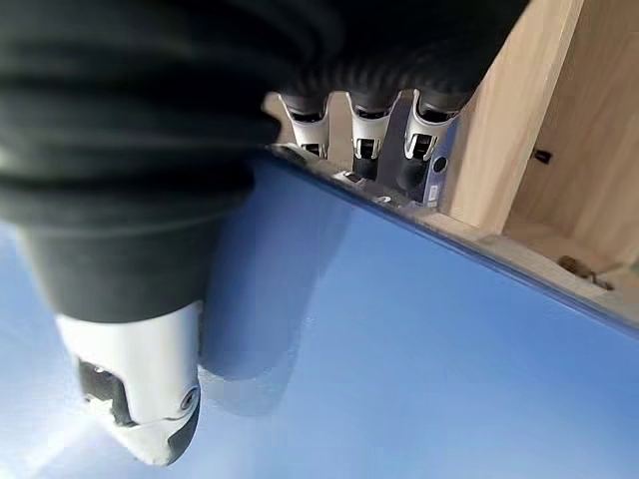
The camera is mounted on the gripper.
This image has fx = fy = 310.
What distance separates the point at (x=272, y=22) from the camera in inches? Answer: 2.0
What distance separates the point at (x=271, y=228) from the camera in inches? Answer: 3.7
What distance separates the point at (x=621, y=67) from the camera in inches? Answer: 21.1
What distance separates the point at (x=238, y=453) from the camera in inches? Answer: 5.1
